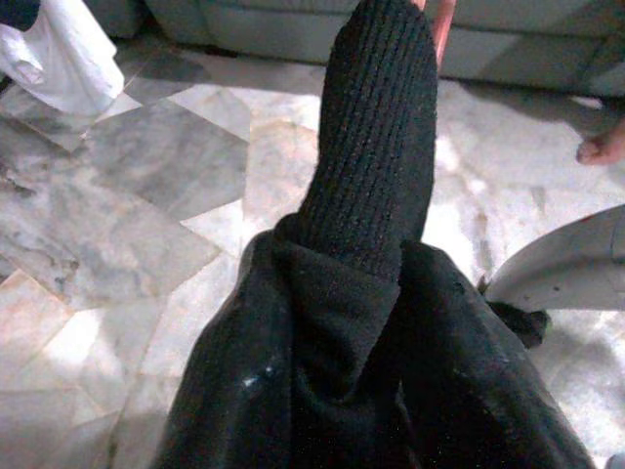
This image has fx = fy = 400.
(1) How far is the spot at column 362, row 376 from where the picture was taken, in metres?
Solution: About 0.075m
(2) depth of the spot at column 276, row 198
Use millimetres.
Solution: About 1008mm
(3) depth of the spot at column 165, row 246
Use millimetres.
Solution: About 944mm
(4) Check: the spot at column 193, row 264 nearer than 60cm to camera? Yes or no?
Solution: No
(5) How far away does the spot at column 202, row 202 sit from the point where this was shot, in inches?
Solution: About 39.4in
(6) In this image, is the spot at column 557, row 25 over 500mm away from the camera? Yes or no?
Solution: Yes
